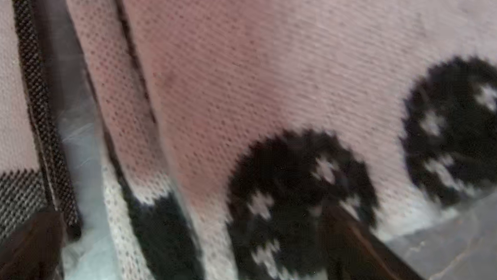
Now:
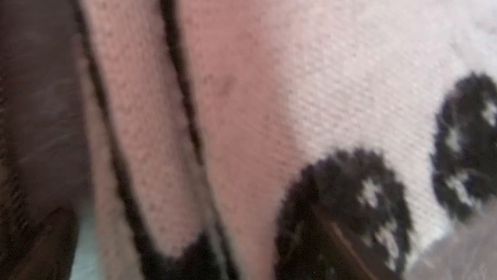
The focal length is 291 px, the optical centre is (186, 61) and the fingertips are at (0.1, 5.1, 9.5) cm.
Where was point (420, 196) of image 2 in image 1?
[389, 177]
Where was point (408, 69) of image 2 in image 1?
[359, 59]
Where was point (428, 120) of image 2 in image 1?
[393, 105]
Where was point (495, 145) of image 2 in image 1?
[496, 130]
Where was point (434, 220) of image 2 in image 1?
[409, 201]
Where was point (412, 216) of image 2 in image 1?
[378, 194]
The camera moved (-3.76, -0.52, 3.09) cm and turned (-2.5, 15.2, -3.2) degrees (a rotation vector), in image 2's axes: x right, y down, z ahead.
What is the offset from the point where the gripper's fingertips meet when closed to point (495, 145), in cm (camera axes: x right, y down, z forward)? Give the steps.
Same point in image 1: (496, 130)
Lens distortion: small
With the camera's turn undone = (496, 130) rotated by (2.5, -15.2, 3.2) degrees = (360, 116)
Shift in x = 360 - 495 = -135 px
Pixels from centre = 360 - 186 = 174 px
Depth = (focal length × move right - pixels from centre × move ahead) / shift = (291 × (-3.76) - 174 × 3.09) / (-135) = (-1094.16 - 537.66) / (-135) = -1631.82 / (-135) = 12.1 cm
Right of the camera ≈ 12.9 cm
Down from the camera ≈ 3.3 cm
From the fingertips = (right, down, depth) - fingertips = (12.9, 3.3, 12.1) - (0.1, 5.1, 9.5) = (12.8, -1.8, 2.6) cm
Between the fingers? no
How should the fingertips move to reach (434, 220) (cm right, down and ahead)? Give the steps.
Same point in image 1: (409, 201)
Lens distortion: small
With the camera's turn undone = (409, 201) rotated by (2.5, -15.2, 3.2) degrees = (296, 176)
Shift in x = 296 - 434 = -138 px
Pixels from centre = 296 - 186 = 110 px
Depth = (focal length × move right - pixels from centre × move ahead) / shift = (291 × (-3.76) - 110 × 3.09) / (-138) = (-1094.16 - 339.9) / (-138) = -1434.06 / (-138) = 10.4 cm
Right of the camera ≈ 8.9 cm
Down from the camera ≈ 5.3 cm
From the fingertips = (right, down, depth) - fingertips = (8.9, 5.3, 10.4) - (0.1, 5.1, 9.5) = (8.8, 0.2, 0.9) cm
Between the fingers? no
